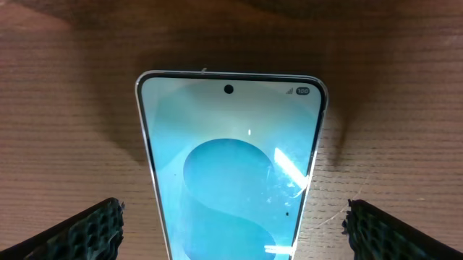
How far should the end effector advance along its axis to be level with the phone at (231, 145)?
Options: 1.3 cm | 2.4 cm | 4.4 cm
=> 1.3 cm
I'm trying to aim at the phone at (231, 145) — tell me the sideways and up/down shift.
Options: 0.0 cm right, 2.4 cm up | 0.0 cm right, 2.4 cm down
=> 0.0 cm right, 2.4 cm up
